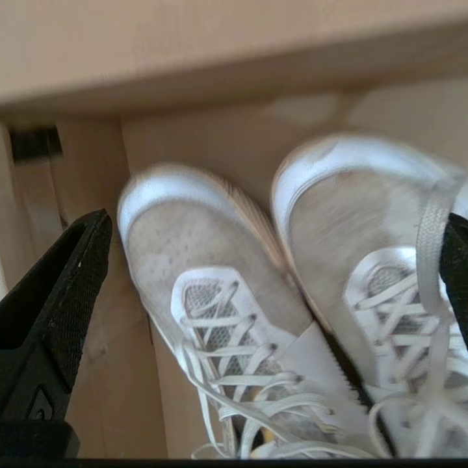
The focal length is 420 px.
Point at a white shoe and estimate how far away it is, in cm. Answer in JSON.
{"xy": [223, 303], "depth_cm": 23.8}
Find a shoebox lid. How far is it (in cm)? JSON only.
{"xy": [24, 56], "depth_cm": 18.3}
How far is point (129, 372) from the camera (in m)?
0.298
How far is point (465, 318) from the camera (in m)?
0.098
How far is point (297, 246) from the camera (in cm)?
22.5
